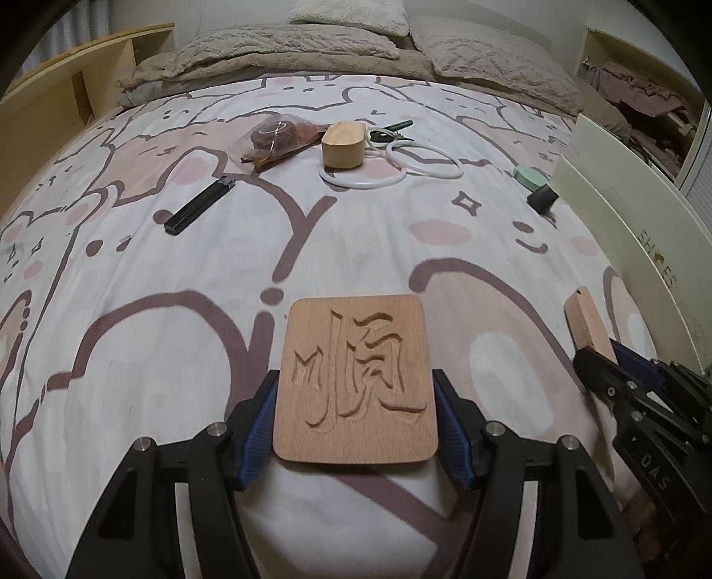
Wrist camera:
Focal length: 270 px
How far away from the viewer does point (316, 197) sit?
About 0.203 meters.

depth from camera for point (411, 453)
About 0.085 meters.

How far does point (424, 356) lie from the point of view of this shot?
About 0.107 meters.

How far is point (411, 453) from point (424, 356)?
About 0.039 meters.

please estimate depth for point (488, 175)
About 0.243 meters.

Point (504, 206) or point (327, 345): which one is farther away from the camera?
Point (504, 206).

